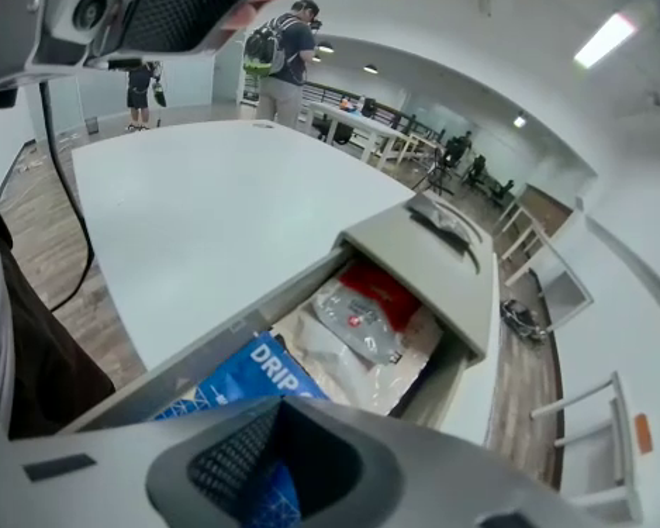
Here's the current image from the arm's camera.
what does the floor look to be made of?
It looks like wood or wood-effect planks.
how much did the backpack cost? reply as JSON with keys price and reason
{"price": null, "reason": "can't tell the cost from a photo"}
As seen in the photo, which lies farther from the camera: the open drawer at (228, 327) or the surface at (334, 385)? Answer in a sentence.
The surface at (334, 385) is deeper.
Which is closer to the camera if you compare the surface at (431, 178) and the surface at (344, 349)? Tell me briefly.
The surface at (344, 349), it seems.
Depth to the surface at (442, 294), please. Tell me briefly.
Estimated at 12.5 centimetres.
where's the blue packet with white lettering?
in the open drawer
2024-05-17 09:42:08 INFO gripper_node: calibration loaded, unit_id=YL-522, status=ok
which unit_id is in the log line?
YL-522
